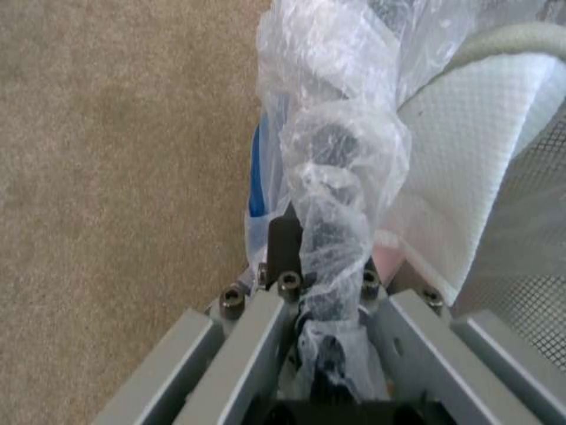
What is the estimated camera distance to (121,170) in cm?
34.3

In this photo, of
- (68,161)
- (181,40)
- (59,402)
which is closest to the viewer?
(59,402)

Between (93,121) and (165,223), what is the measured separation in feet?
0.438

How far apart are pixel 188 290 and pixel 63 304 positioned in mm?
133

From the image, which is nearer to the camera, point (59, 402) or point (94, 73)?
point (59, 402)

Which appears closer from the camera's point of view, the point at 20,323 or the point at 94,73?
the point at 20,323

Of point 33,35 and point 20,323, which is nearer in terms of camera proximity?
point 20,323

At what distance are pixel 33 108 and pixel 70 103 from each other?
41mm

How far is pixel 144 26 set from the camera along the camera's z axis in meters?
0.384

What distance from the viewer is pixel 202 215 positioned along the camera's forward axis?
0.346 meters

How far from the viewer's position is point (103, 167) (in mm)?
341

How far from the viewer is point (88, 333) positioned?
0.306 metres

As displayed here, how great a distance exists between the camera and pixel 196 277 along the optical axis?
33.1 centimetres

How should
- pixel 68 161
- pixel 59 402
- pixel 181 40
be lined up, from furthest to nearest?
pixel 181 40 → pixel 68 161 → pixel 59 402

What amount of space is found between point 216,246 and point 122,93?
0.628 feet

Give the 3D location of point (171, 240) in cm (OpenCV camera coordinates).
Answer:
(-13.0, 2.3, 33.5)

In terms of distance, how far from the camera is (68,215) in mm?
326

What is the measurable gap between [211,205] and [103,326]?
15.3cm

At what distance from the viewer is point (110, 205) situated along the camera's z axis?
0.334 metres

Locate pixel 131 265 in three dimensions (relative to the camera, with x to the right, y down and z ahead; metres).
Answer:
(-0.171, 0.044, 0.324)

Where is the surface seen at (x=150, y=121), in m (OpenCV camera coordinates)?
(-0.166, -0.088, 0.360)

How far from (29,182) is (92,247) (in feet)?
0.310

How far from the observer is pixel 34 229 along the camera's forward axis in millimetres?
319
